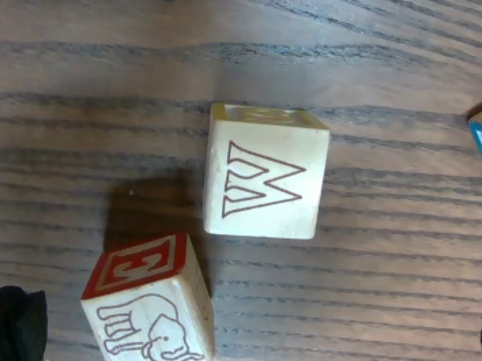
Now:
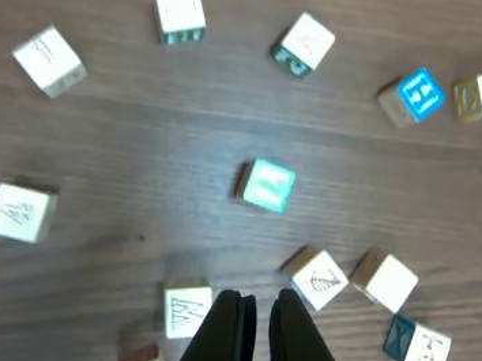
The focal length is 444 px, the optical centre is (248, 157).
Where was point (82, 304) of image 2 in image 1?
[29, 127]
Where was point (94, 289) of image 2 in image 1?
[56, 98]
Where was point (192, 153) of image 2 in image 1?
out of view
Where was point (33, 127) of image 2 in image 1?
out of view
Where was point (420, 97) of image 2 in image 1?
out of view
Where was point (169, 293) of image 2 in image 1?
[224, 131]
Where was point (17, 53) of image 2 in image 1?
out of view
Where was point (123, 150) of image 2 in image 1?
out of view
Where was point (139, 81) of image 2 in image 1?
out of view
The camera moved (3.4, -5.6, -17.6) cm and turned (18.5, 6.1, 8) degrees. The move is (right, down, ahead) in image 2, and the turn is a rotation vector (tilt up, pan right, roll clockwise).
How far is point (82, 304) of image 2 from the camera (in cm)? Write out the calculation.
Same point in image 1: (29, 127)
Lens distortion: small
Without the rotation = (29, 127) rotated by (-18.5, -6.1, -8) degrees = (-37, 314)
Shift in x = -37 - 82 = -119 px
Pixels from centre = -37 - 248 = -285 px
Depth = (focal length · move right - pixels from centre · move ahead) / shift = (444 · 3.4 - (-285) · (-17.6)) / (-119) = (1509.6 - 5016) / (-119) = -3506.4 / (-119) = 29.5 cm
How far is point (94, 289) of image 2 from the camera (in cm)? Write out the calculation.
Same point in image 1: (56, 98)
Lens distortion: small
Without the rotation = (56, 98) rotated by (-18.5, -6.1, -8) degrees = (-4, 276)
Shift in x = -4 - 94 = -98 px
Pixels from centre = -4 - 248 = -252 px
Depth = (focal length · move right - pixels from centre · move ahead) / shift = (444 · 3.4 - (-252) · (-17.6)) / (-98) = (1509.6 - 4435.2) / (-98) = -2925.6 / (-98) = 29.9 cm
